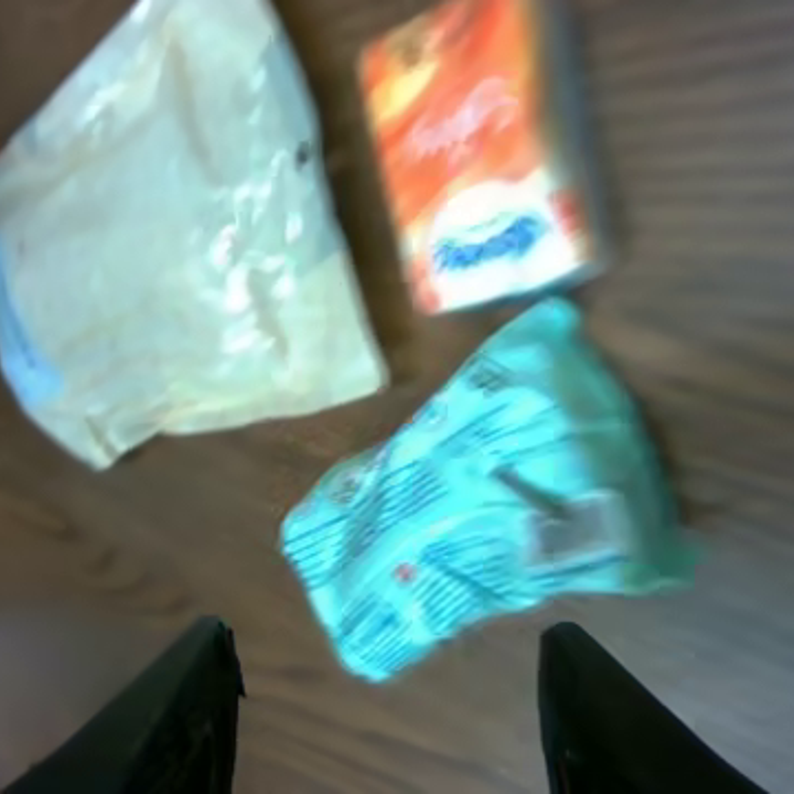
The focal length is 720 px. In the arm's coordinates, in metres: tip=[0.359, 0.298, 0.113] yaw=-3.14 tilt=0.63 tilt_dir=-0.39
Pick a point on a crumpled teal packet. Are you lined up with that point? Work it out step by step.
Crumpled teal packet: pixel (479, 519)
Spot straight below the gripper: (645, 463)
Offset right in the image: about -0.041 m
Offset up in the image: about -0.020 m
Image right, in the arm's axes = (cos(yaw), sin(yaw)) = (cos(-3.14), sin(-3.14)) = (-1.000, -0.002)
Image up, in the arm's axes = (-sin(yaw), cos(yaw)) = (0.002, -1.000)
Move = offset right * image right + offset up * image up = -0.041 * (-1.000, -0.002) + (-0.020) * (0.002, -1.000) = (0.041, 0.020) m
New position = tip + move = (0.359, 0.298) + (0.041, 0.020) = (0.400, 0.318) m
Distance to move = sqrt(0.041^2 + 0.020^2) = 0.046 m
Lined up (within 0.02 m)? 0.046 >= 0.02, so no
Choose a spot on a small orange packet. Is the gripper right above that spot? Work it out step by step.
Small orange packet: pixel (479, 153)
Spot straight below the gripper: (645, 463)
Offset right in the image: about -0.039 m
Offset up in the image: about 0.076 m
Image right, in the arm's axes = (cos(yaw), sin(yaw)) = (cos(-3.14), sin(-3.14)) = (-1.000, -0.002)
Image up, in the arm's axes = (-sin(yaw), cos(yaw)) = (0.002, -1.000)
Move = offset right * image right + offset up * image up = -0.039 * (-1.000, -0.002) + 0.076 * (0.002, -1.000) = (0.039, -0.076) m
New position = tip + move = (0.359, 0.298) + (0.039, -0.076) = (0.398, 0.222) m
Distance to move = sqrt(0.039^2 + (-0.076)^2) = 0.085 m
Lined up (within 0.02 m)? 0.085 >= 0.02, so no
